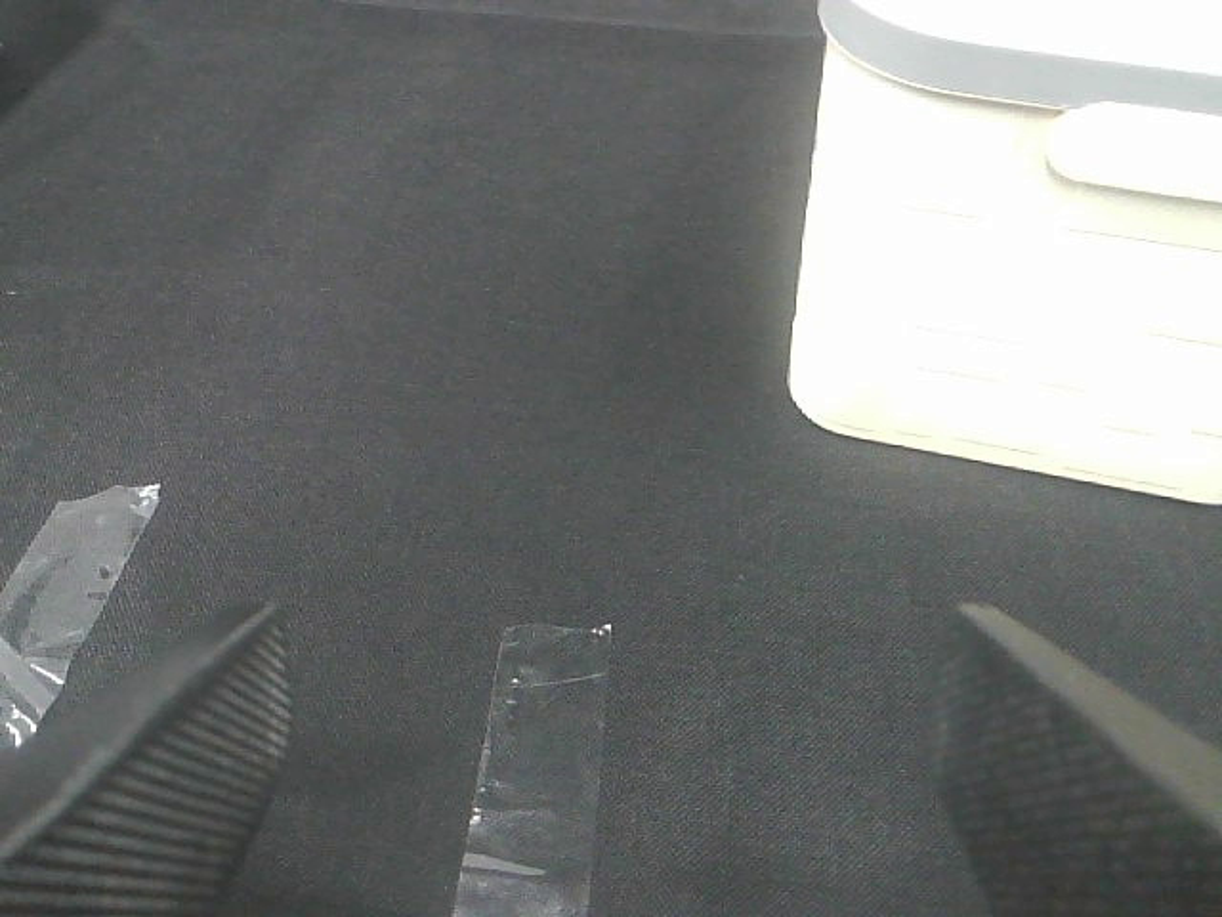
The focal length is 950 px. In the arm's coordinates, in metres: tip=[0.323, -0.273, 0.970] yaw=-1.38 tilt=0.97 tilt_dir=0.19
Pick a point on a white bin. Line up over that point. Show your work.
White bin: pixel (1012, 287)
Where the gripper would land: below the image
Error right in the image ≈ 0.151 m
Error up in the image ≈ 0.197 m
Image right, in the arm's axes = (cos(yaw), sin(yaw)) = (cos(-1.38), sin(-1.38)) = (0.190, -0.982)
Image up, in the arm's axes = (-sin(yaw), cos(yaw)) = (0.982, 0.190)
Move = error right × image right + error up × image up = 0.151 × (0.190, -0.982) + 0.197 × (0.982, 0.190) = (0.222, -0.111) m
New position = tip + move = (0.323, -0.273) + (0.222, -0.111) = (0.545, -0.384) m
Distance to move = √(0.222² + (-0.111)²) = 0.248 m
Already lined up (within 0.02 m)? 0.248 ≥ 0.02, so no
